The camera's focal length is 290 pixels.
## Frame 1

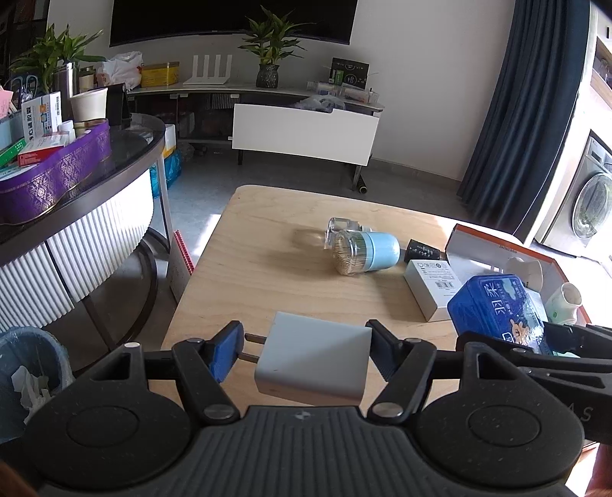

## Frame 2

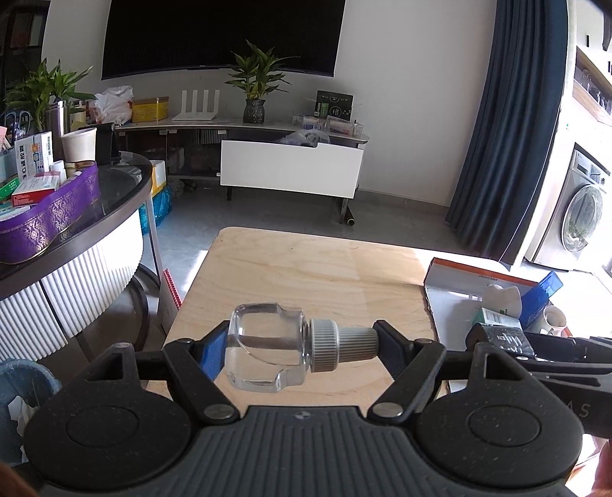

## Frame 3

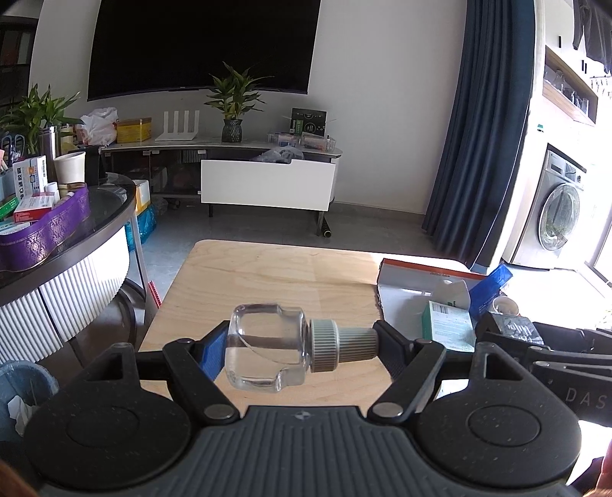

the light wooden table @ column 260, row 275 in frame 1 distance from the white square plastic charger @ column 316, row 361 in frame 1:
0.197m
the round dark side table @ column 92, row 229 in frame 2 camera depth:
0.326m
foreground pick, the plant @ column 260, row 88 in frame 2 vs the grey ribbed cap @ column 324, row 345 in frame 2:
The grey ribbed cap
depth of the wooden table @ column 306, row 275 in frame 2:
0.393m
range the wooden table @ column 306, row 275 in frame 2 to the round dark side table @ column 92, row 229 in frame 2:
0.322m
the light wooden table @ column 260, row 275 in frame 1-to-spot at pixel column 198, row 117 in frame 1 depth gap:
1.000m
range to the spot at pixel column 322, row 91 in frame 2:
1.294m
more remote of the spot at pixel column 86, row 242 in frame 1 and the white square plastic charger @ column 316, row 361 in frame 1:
The spot at pixel column 86, row 242 in frame 1
